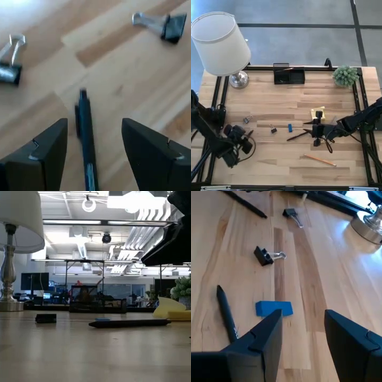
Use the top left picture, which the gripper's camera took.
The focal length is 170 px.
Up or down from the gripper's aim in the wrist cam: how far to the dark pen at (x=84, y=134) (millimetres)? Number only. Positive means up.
-30

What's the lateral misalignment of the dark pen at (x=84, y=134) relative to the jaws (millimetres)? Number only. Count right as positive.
-9

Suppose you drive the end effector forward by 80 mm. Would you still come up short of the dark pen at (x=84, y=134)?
no

